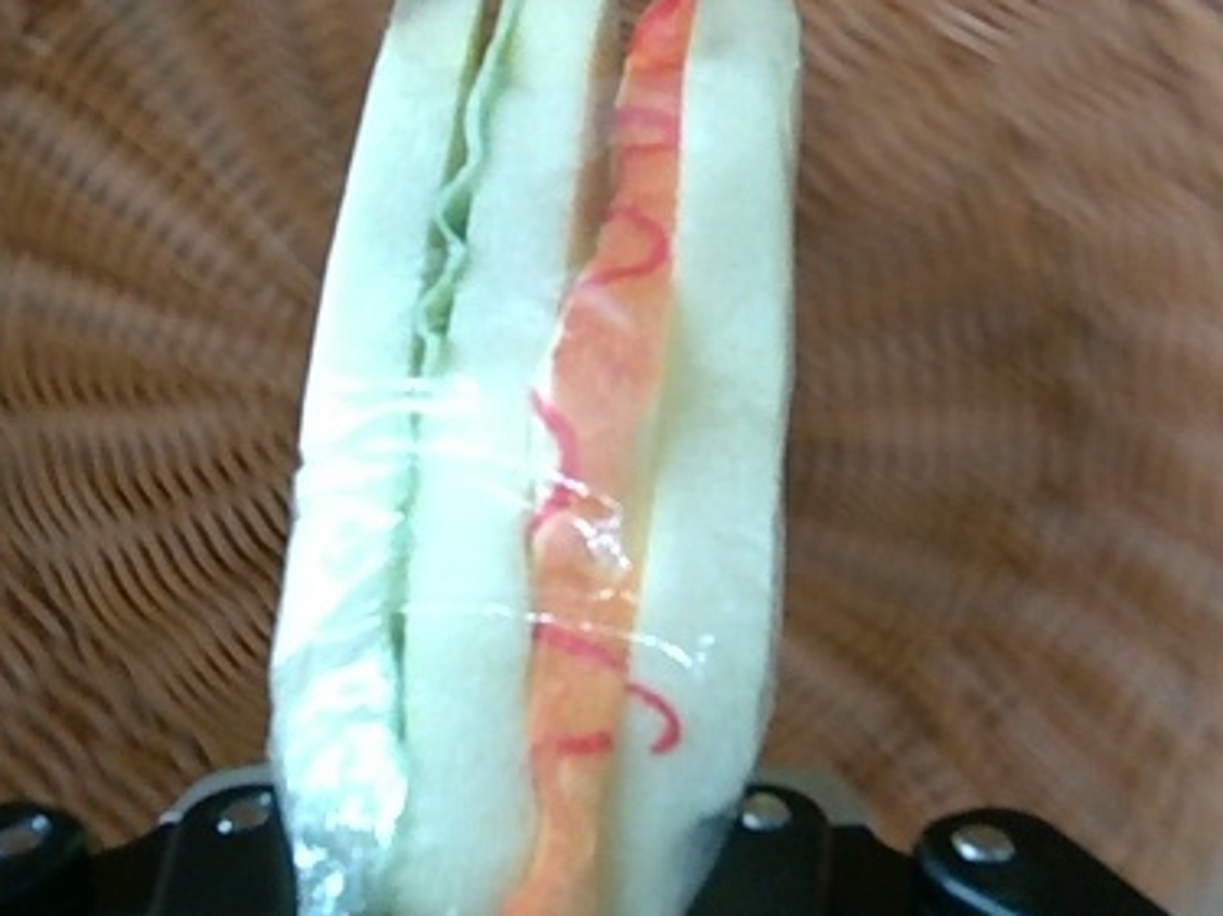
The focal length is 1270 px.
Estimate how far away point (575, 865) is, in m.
0.107
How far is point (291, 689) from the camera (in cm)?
11.3
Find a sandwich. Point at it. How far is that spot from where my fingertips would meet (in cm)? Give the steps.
Where the fingertips would meet: pixel (551, 709), depth ≈ 16.3 cm
Sandwich: pixel (529, 588), depth ≈ 11.3 cm
Forward = object depth − fingertip depth = 11.3 − 16.3 = -5.0 cm
Right of the fingertips ≈ 0.2 cm
Down from the fingertips ≈ -2.7 cm
Distance = √(forward² + right² + down²) = √((-5.0)² + 0.2² + (-2.7)²) = 5.7 cm
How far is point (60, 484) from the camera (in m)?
0.262
